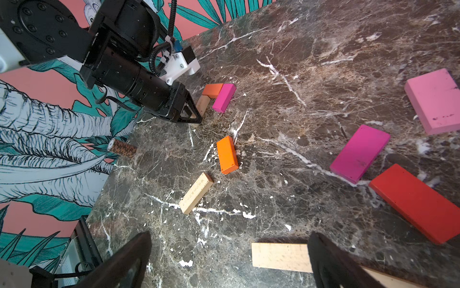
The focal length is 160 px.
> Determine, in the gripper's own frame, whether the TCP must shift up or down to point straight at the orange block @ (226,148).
For pointing at the orange block @ (226,148), the required vertical shift in the gripper's own frame is down.
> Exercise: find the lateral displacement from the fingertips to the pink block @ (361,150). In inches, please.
I'd say 5.9 inches to the right.
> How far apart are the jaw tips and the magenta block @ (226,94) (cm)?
Looks like 30.0 centimeters.
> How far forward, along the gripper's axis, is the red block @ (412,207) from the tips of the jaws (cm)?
4.6 centimeters.
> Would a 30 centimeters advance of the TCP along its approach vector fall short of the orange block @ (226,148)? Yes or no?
no
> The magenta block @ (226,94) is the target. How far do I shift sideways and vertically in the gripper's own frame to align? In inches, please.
It's 0.3 inches to the left and 1.1 inches up in the gripper's frame.
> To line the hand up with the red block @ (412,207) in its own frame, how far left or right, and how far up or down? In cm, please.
To center the red block @ (412,207) on the tool axis, the gripper moves 16.6 centimeters to the right and 2.1 centimeters down.
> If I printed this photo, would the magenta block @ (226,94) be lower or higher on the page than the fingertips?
The magenta block @ (226,94) is higher in the photo.
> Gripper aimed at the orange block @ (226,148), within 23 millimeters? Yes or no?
no
